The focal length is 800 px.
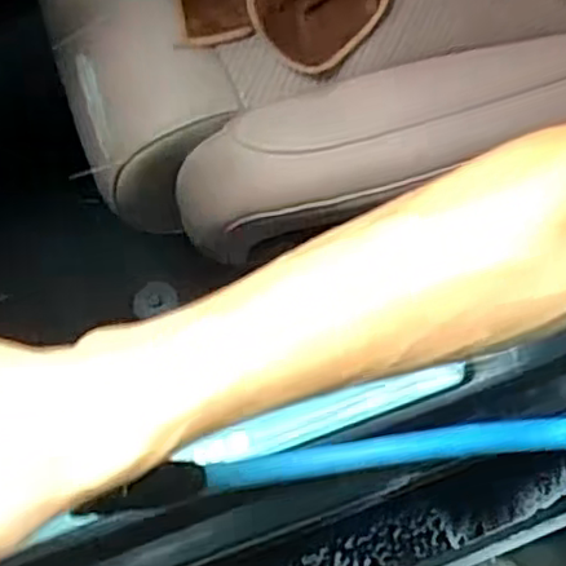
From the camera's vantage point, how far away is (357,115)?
546mm

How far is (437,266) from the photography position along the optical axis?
283 mm

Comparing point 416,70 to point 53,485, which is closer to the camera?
point 53,485

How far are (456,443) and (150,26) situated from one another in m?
0.37

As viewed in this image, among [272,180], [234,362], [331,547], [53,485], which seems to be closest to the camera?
[53,485]

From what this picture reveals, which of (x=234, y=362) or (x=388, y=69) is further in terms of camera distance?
(x=388, y=69)

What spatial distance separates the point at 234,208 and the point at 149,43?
13.5 cm

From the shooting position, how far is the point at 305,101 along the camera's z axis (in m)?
0.56

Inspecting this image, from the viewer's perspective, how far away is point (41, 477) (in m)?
0.23

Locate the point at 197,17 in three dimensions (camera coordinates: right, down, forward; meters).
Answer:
(-0.062, -0.191, 0.567)

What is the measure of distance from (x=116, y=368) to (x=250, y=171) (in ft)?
1.06

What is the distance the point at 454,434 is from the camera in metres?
0.38

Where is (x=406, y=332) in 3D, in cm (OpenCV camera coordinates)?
(4.4, 1.8, 28.4)

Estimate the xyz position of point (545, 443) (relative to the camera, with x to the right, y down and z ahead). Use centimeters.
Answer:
(11.4, 7.0, 34.7)

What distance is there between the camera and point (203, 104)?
56.1 cm

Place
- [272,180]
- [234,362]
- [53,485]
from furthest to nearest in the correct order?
[272,180]
[234,362]
[53,485]

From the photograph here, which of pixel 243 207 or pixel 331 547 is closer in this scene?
pixel 243 207

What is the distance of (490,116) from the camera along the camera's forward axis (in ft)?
1.84

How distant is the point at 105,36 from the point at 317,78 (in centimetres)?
16.1

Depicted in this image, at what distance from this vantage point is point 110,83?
56.8 centimetres

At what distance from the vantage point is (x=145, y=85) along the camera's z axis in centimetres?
56.5

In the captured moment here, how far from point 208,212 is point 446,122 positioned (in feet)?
0.59
